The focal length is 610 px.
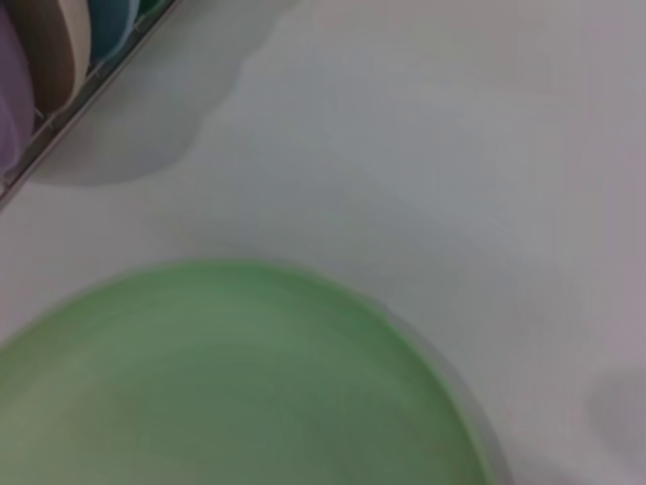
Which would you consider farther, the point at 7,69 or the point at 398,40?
the point at 398,40

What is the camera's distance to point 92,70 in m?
0.305

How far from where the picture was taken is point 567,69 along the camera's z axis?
31.0cm

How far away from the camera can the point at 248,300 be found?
259mm

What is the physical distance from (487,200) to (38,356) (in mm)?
205

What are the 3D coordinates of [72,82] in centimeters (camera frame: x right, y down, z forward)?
(-10.9, -6.8, 26.1)

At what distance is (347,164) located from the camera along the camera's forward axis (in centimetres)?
29.4

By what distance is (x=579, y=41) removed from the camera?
31.7 cm

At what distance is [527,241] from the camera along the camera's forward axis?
270 mm

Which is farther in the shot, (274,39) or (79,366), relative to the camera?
(274,39)

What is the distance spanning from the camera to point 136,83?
0.323 m

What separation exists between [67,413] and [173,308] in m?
0.058

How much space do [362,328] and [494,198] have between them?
0.087m

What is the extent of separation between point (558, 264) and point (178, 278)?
164 millimetres

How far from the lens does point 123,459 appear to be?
0.245m

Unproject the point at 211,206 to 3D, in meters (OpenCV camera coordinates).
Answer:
(-0.056, -0.018, 0.288)

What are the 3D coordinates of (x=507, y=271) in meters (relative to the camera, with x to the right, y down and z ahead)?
(0.077, 0.012, 0.265)

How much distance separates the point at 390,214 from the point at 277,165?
61mm

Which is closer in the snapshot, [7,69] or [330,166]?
[7,69]

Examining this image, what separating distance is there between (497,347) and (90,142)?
0.217m

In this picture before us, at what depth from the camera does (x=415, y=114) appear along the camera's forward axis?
11.97 inches
